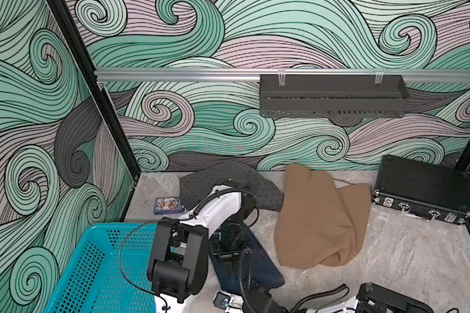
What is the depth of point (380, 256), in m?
1.017
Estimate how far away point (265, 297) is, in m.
0.714
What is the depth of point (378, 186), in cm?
111.9
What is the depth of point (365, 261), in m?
1.005
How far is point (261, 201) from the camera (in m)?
1.101
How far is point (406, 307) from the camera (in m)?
0.537
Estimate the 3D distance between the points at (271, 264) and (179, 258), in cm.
40.9
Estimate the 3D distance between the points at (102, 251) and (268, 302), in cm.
57.7
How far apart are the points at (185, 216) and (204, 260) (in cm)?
9.4
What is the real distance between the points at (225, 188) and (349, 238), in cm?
42.1
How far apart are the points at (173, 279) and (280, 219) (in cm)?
53.6
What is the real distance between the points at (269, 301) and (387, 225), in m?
0.550
